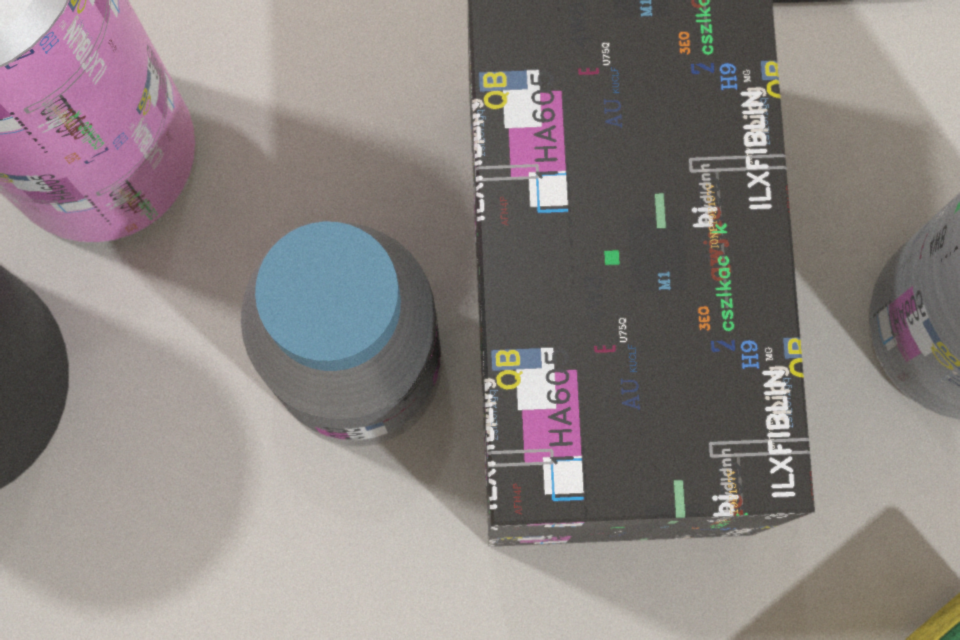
Distance of the box at (634, 272) from the lens? Answer: 34.4 cm
Work out whether the bottle at (344, 332) or the surface at (166, 133) is the more distant one. Answer: the surface at (166, 133)
i need the depth for the surface at (513, 96) Answer: 35.2 cm
how far is it the box at (634, 272) to the bottle at (344, 332) Answer: 6.5 cm
Who's closer to the camera, the surface at (531, 358) or the surface at (378, 175)? Answer: the surface at (531, 358)
Depth to the surface at (930, 462), please. Answer: 41.7 cm
